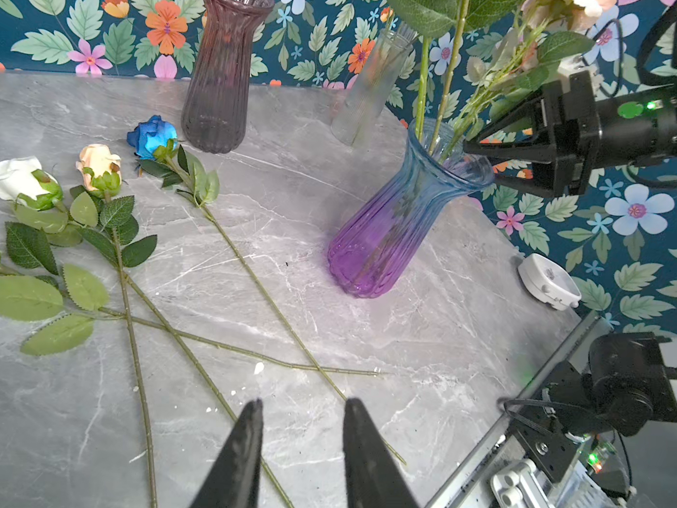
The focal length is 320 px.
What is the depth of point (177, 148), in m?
0.445
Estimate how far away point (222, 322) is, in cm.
37.1
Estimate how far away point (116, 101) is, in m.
0.523
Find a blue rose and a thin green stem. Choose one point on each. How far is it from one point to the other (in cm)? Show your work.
Blue rose: pixel (154, 133), depth ≈ 43.0 cm
Thin green stem: pixel (132, 282), depth ≈ 34.9 cm
Difference across the image ≈ 17.4 cm
Depth difference = 43.0 - 34.9 = 8.1 cm
Straight-line distance = √(difference across the image² + depth difference²) = √(17.4² + 8.1²) = 19.2 cm
